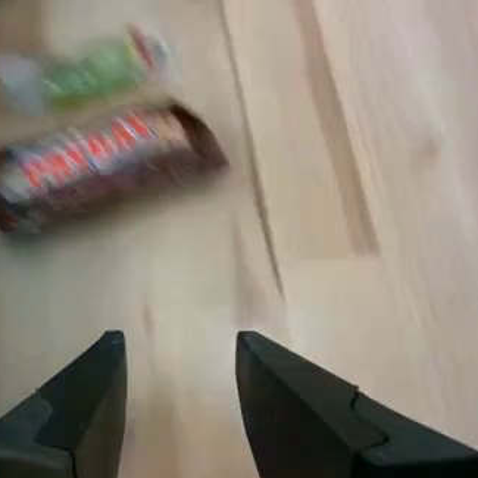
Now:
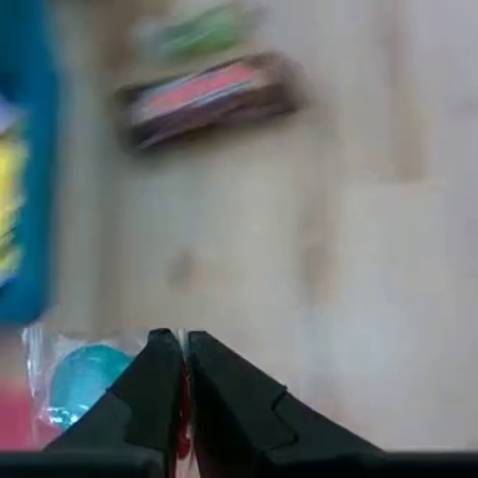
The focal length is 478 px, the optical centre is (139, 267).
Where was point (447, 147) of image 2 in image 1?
[401, 209]
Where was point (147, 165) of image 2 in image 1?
[33, 248]
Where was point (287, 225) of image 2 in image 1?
[223, 321]
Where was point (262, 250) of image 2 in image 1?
[195, 358]
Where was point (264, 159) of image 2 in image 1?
[185, 233]
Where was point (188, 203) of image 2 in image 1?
[92, 298]
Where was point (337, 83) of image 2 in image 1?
[265, 132]
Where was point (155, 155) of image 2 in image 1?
[42, 233]
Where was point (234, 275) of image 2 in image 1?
[161, 396]
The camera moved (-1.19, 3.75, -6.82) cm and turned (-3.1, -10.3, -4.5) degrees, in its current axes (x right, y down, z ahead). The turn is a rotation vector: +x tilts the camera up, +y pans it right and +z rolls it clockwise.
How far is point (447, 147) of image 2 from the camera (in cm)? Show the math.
In image 1: (401, 209)
Lens distortion: small
With the camera's turn undone = (401, 209) rotated by (3.1, 10.3, 4.5) degrees = (535, 201)
Disparity in x = 535 - 447 = 88 px
Pixels from centre = 535 - 139 = 396 px
Depth = (focal length · move right - pixels from centre · move ahead) / disparity = (478 · (-1.19) - 396 · (-6.82)) / 88 = (-568.82 - (-2700.72)) / 88 = 2131.9 / 88 = 24.2 cm
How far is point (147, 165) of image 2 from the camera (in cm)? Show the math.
In image 1: (33, 248)
Lens distortion: small
With the camera's turn undone = (33, 248) rotated by (3.1, 10.3, 4.5) degrees = (123, 218)
Disparity in y = 218 - 165 = 53 px
Pixels from centre = 218 - 267 = -49 px
Depth = (focal length · move down - pixels from centre · move ahead) / disparity = (478 · 3.75 - (-49) · (-6.82)) / 53 = (1792.5 - 334.18) / 53 = 1458.32 / 53 = 27.5 cm
